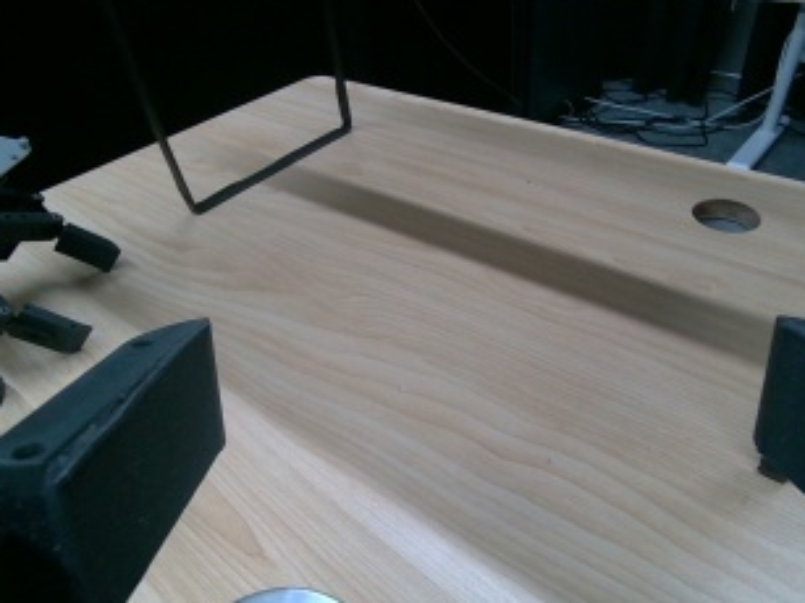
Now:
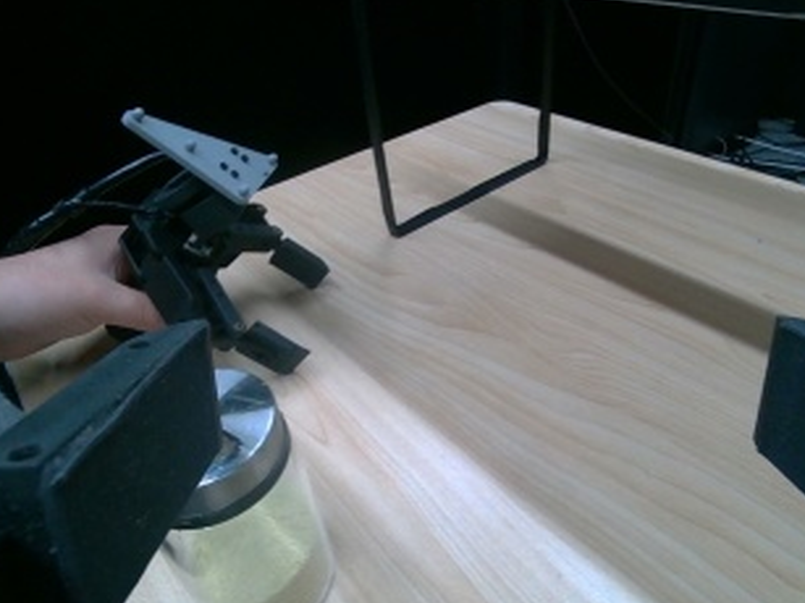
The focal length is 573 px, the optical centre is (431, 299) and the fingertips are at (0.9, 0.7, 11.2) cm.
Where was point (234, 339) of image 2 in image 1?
[3, 324]
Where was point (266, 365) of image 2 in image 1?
[45, 346]
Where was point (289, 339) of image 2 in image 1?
[69, 318]
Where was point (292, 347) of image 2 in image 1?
[70, 325]
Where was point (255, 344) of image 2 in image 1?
[26, 326]
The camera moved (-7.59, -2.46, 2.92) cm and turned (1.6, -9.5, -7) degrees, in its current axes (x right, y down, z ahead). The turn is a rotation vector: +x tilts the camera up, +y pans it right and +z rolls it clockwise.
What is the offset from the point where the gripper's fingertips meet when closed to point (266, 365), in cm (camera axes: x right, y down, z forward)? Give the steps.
Same point in image 1: (45, 346)
Lens distortion: small
With the camera's turn undone = (45, 346) rotated by (-1.6, 9.5, 7) degrees = (166, 319)
Parallax in x = 166 - 266 = -100 px
Pixels from centre = 166 - 431 = -265 px
Depth = (focal length · move right - pixels from centre · move ahead) / parallax = (573 · (-7.59) - (-265) · 2.92) / (-100) = (-4349.07 - (-773.8)) / (-100) = -3575.27 / (-100) = 35.8 cm
Right of the camera = (x - centre x) · depth / focal length = (266 - 431) · 35.8 / 573 = -10.3 cm
Down from the camera = (y - centre y) · depth / focal length = (365 - 299) · 35.8 / 573 = 4.1 cm
Offset = (right, down, depth) - fingertips = (-10.3, 4.1, 35.8) - (0.9, 0.7, 11.2) = (-11.2, 3.4, 24.6) cm
Would the fingertips close on that exact spot? no
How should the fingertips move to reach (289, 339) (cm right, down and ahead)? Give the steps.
Same point in image 1: (69, 318)
Lens distortion: small
With the camera's turn undone = (69, 318) rotated by (-1.6, 9.5, 7) degrees = (189, 297)
Parallax in x = 189 - 289 = -100 px
Pixels from centre = 189 - 431 = -242 px
Depth = (focal length · move right - pixels from centre · move ahead) / parallax = (573 · (-7.59) - (-242) · 2.92) / (-100) = (-4349.07 - (-706.64)) / (-100) = -3642.43 / (-100) = 36.4 cm
Right of the camera = (x - centre x) · depth / focal length = (289 - 431) · 36.4 / 573 = -9.0 cm
Down from the camera = (y - centre y) · depth / focal length = (339 - 299) · 36.4 / 573 = 2.5 cm
Offset = (right, down, depth) - fingertips = (-9.0, 2.5, 36.4) - (0.9, 0.7, 11.2) = (-9.9, 1.8, 25.2) cm
Would the fingertips close on that exact spot? no
